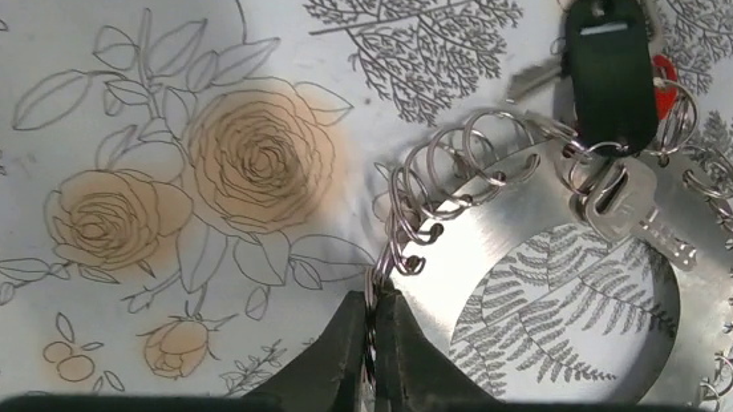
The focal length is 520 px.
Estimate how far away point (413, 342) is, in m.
0.104
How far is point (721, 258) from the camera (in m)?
0.189
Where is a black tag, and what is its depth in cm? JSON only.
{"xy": [608, 60], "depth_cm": 14.3}
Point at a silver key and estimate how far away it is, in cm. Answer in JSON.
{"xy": [620, 210], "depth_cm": 16.3}
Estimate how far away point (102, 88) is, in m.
0.120
